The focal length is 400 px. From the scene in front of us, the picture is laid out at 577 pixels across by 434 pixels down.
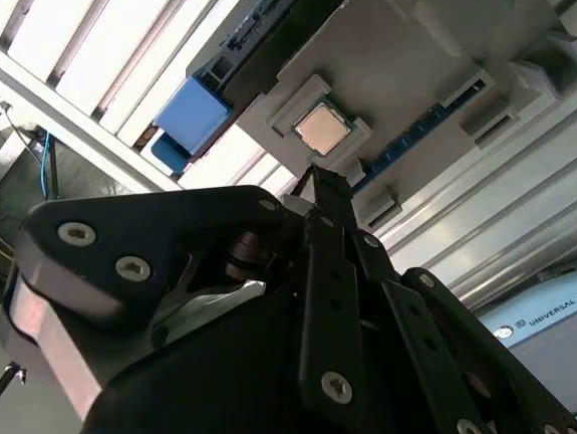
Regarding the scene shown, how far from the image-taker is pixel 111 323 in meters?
0.07

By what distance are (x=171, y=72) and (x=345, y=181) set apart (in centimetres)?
21.3

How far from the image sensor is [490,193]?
0.35 meters

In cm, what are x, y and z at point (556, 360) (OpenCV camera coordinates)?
(28.8, 15.4, 41.7)

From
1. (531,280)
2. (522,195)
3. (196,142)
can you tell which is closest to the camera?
(196,142)

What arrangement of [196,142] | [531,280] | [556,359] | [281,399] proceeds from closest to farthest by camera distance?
[281,399] → [196,142] → [531,280] → [556,359]

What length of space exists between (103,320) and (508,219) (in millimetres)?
380

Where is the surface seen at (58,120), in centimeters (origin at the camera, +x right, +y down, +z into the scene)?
(-19.2, -8.1, 33.4)

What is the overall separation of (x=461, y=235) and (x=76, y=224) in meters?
0.36

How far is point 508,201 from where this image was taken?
355 mm

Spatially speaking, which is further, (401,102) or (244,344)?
(401,102)

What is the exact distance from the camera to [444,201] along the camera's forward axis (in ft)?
1.18

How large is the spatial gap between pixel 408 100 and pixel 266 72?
181 mm

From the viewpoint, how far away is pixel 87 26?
0.972ft

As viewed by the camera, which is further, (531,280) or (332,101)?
(531,280)

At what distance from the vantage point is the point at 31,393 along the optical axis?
1.56 m

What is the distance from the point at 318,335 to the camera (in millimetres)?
73

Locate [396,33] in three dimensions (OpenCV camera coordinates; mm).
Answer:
(77, -130, 280)

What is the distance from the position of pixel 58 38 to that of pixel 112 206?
289mm

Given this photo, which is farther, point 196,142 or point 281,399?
point 196,142

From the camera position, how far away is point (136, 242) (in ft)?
0.26

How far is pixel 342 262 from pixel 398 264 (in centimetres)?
31.4

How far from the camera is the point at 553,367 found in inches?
16.64
